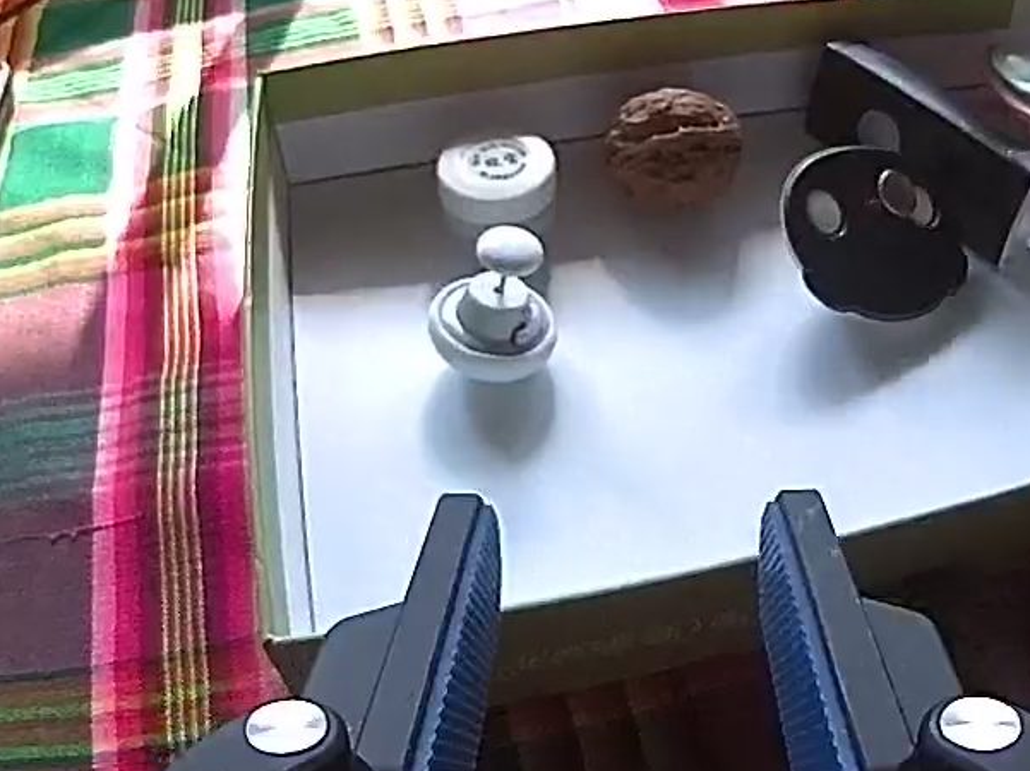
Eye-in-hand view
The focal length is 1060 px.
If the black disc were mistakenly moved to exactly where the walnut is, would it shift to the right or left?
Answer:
Left
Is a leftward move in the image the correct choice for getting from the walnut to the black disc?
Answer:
No
